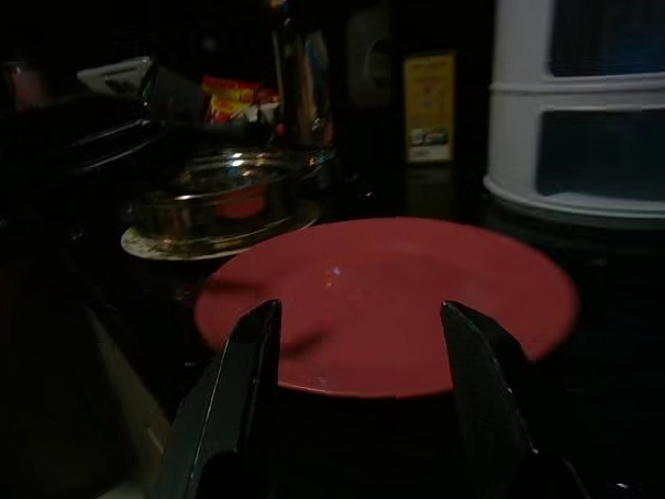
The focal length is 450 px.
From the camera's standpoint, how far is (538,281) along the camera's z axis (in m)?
0.257

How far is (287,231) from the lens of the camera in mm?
402

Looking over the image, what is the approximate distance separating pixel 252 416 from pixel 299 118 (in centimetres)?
56.1

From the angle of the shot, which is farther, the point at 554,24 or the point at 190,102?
the point at 190,102

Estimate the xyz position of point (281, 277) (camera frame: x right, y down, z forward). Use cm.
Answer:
(-3.6, 2.0, 31.9)

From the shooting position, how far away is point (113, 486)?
890 millimetres

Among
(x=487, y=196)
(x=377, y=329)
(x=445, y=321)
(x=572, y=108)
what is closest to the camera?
(x=445, y=321)

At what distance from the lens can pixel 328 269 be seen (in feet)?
1.081

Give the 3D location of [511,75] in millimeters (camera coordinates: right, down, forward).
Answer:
(160, -156, 395)

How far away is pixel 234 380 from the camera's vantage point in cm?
7.8

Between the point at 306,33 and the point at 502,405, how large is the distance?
0.556 m

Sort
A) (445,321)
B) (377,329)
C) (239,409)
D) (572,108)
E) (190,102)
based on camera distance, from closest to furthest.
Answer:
1. (239,409)
2. (445,321)
3. (377,329)
4. (572,108)
5. (190,102)

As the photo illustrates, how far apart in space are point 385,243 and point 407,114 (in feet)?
1.091

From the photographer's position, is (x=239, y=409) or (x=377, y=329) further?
(x=377, y=329)

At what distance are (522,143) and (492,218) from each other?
0.238 ft

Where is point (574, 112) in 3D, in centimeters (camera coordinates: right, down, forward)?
(20.5, -11.6, 37.6)

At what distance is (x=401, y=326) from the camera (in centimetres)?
25.0

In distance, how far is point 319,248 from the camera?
354 millimetres

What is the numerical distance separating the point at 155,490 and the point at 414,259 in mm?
288

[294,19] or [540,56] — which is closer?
[540,56]

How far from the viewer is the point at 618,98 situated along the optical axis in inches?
13.68

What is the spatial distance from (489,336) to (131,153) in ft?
0.586

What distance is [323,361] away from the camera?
8.71 inches
